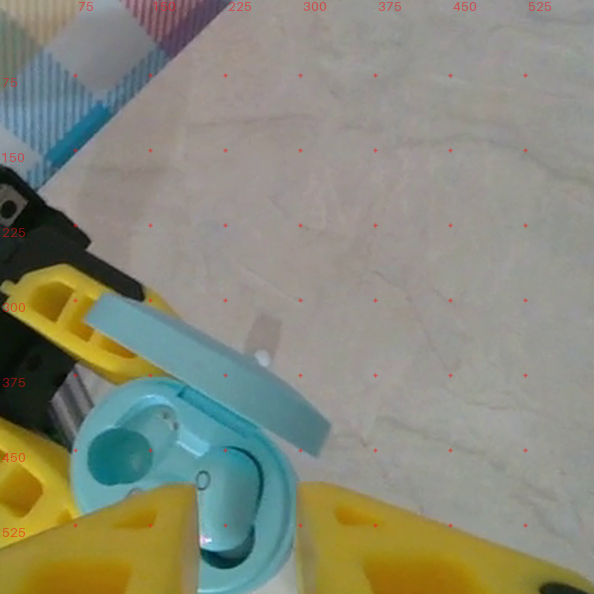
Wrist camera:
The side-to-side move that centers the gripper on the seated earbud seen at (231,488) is 2 mm left.
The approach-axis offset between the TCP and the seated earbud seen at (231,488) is 37 mm.
